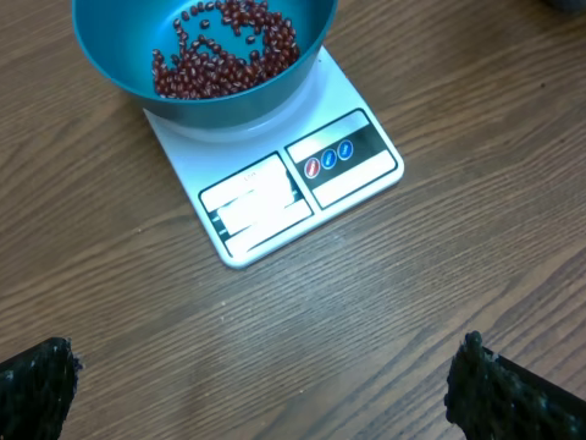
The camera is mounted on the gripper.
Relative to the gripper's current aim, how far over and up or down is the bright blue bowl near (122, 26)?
The planar move that aligns the end effector with the bright blue bowl is 106 mm to the left and 73 mm up.
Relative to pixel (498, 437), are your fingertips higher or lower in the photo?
In the photo, the fingertips appear higher than pixel (498, 437).
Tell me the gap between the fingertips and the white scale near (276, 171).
Distance from the fingertips to the white scale: 210 mm.
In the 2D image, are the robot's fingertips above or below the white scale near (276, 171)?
In the 2D image, the robot's fingertips are below the white scale near (276, 171).
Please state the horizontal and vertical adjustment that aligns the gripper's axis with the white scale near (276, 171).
In the gripper's frame, pointing the fingers straight at the white scale near (276, 171) calls for a shift of 6 mm to the right and 25 mm down.
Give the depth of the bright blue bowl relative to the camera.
The distance between the lens and the bright blue bowl is 285 mm.
